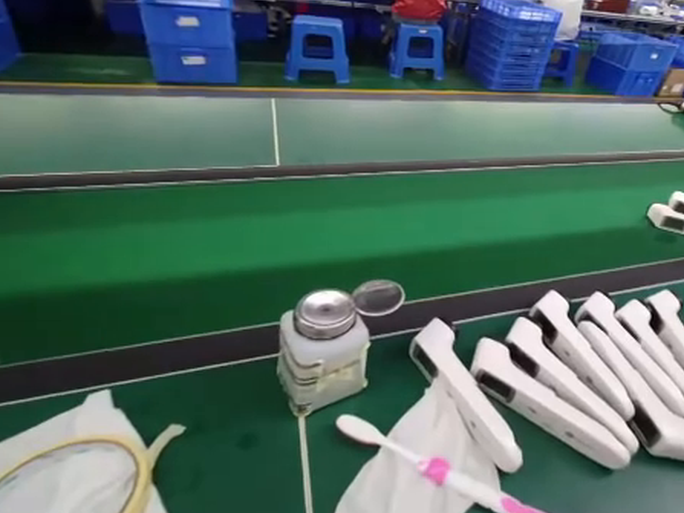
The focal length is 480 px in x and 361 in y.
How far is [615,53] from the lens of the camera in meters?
2.940

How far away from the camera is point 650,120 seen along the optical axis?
1133mm

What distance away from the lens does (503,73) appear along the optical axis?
3.098 m

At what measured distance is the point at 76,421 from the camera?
0.456 meters

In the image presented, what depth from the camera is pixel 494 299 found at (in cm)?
48.5

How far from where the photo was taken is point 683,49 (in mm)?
3058

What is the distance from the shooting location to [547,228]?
0.624m
